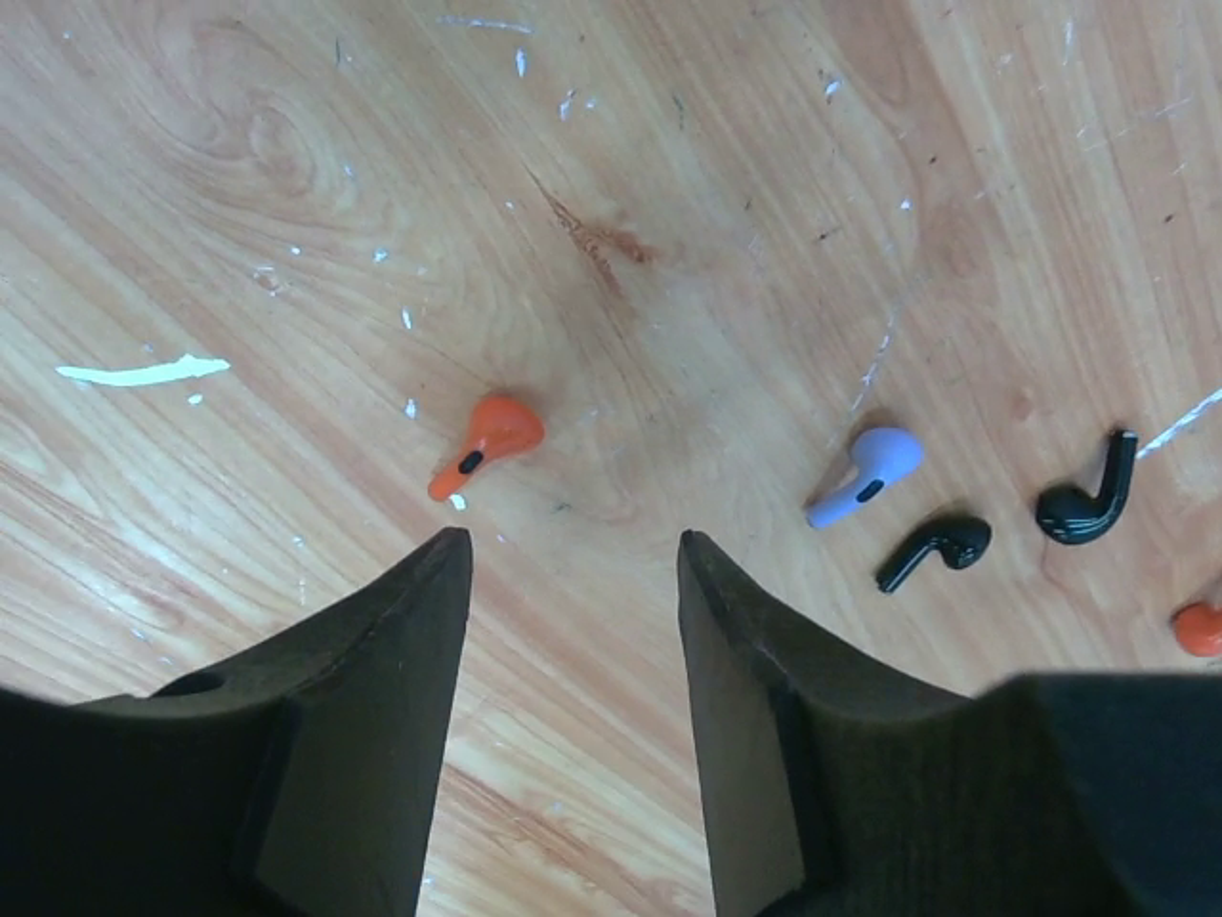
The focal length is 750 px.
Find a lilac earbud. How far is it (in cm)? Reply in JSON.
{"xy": [888, 453], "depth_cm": 17.4}
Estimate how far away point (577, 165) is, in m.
0.143
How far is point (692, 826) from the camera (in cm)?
26.2
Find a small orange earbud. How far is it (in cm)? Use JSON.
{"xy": [1198, 621], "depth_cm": 22.4}
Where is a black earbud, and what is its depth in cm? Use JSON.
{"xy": [1075, 516], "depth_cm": 19.2}
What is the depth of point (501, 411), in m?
0.163
